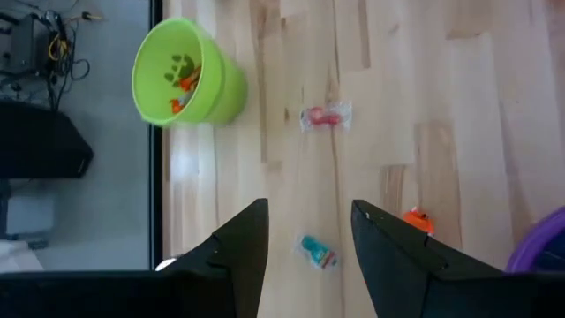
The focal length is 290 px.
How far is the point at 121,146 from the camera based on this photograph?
6.678 ft

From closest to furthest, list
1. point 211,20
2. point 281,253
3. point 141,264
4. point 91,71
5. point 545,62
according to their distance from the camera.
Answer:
point 545,62 < point 281,253 < point 211,20 < point 141,264 < point 91,71

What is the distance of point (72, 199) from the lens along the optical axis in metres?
2.292

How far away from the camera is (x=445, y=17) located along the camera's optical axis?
0.335 m

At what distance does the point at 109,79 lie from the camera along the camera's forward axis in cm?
215.3

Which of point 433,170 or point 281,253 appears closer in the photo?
point 433,170

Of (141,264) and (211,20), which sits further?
(141,264)

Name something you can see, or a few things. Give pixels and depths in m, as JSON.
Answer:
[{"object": "teal sweet", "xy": [319, 252], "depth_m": 0.387}]

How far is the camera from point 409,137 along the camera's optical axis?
346 mm

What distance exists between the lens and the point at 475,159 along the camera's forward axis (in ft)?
1.025

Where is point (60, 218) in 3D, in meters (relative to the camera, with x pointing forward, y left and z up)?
(2.367, 1.879, -0.477)

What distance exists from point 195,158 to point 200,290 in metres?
0.497

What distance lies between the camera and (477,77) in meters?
0.316

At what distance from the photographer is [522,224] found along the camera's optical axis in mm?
290

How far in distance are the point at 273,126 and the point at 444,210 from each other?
0.840ft

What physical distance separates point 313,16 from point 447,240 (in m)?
0.347

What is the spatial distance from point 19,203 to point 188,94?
3301mm

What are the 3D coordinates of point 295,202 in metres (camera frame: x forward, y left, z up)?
(0.416, -0.015, -0.060)
